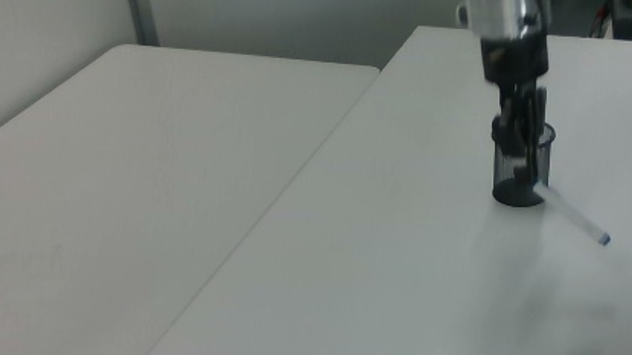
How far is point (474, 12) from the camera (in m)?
1.03
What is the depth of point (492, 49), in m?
1.04
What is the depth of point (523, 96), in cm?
106.5
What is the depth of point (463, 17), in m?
1.09
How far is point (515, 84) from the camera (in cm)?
104.2
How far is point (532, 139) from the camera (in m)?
1.11
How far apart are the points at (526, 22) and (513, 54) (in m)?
0.04
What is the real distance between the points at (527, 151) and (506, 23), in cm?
15.6
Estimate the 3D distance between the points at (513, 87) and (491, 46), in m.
0.05
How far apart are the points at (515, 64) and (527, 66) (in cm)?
1.4
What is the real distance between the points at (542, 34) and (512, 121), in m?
0.11
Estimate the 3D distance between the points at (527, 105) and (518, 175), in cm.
8.7
